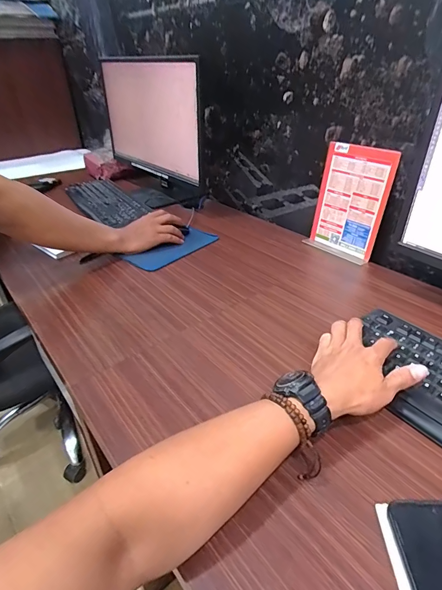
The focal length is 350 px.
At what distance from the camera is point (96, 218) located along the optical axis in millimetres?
918

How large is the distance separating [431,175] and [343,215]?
23.4cm

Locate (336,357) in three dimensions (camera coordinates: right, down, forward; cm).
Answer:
(13.6, 7.4, 41.3)

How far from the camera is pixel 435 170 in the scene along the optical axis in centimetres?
50.7

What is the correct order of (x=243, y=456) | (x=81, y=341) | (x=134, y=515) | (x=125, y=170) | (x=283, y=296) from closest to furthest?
(x=134, y=515)
(x=243, y=456)
(x=81, y=341)
(x=283, y=296)
(x=125, y=170)

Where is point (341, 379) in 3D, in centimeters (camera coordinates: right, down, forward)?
(13.2, 9.2, 38.3)

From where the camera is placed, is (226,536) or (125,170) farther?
(125,170)

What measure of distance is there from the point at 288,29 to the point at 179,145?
0.448 m

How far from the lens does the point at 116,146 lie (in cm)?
122.1

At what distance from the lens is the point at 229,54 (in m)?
0.872

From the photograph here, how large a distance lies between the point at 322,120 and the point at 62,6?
1.415 m

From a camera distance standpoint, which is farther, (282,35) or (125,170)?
(125,170)

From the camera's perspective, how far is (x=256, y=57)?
2.652 ft

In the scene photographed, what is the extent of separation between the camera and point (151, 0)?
1.024 m

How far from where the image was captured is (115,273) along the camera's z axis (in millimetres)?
711

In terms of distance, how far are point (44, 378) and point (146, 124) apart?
0.820m

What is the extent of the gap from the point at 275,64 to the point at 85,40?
1.109m

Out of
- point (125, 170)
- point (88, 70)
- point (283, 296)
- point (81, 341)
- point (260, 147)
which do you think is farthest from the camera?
point (88, 70)

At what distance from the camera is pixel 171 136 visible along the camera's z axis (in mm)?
1047

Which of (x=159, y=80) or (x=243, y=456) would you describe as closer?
(x=243, y=456)

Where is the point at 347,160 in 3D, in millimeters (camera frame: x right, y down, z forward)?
(257, -272, 710)

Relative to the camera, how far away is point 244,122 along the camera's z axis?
90.0 centimetres

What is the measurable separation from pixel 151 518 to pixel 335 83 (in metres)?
0.762
